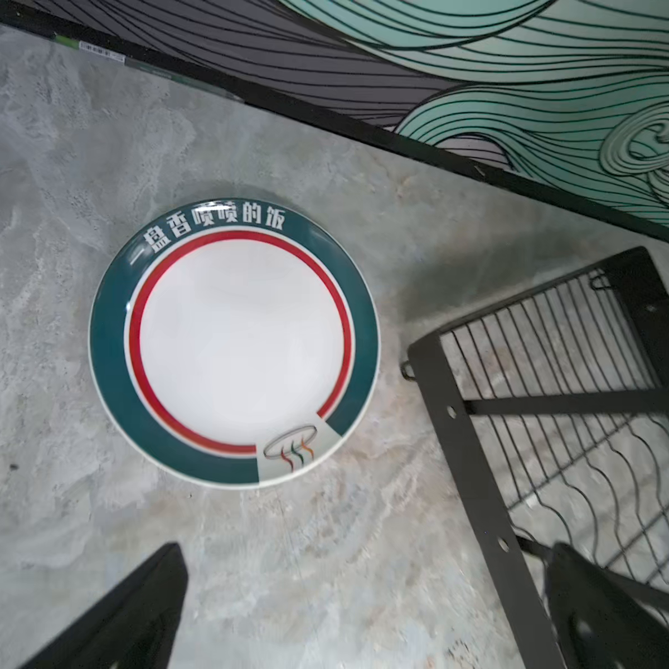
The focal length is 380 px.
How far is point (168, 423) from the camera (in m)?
0.25
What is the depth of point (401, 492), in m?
0.31
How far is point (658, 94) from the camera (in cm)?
36.4
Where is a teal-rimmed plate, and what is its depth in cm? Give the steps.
Pixel: (238, 341)
Endpoints: (89, 343), (379, 343)
Apparent size = 379 - 89 = 290 px
Physical size ≈ 20.1 cm
Depth = focal length · physical size / apparent size = 380 · 20.1 / 290 = 26.3 cm
